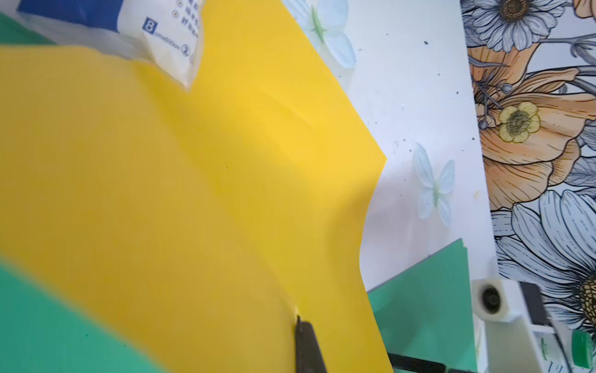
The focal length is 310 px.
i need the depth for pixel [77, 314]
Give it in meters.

It's about 0.151 meters away.

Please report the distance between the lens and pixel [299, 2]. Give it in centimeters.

Approximately 25.0 centimeters.

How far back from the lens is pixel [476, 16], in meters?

0.504 meters, roughly.

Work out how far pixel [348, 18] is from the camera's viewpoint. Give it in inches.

Maybe 11.4 inches.

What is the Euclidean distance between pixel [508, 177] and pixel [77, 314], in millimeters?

About 597 millimeters.

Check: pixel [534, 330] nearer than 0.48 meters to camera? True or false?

true

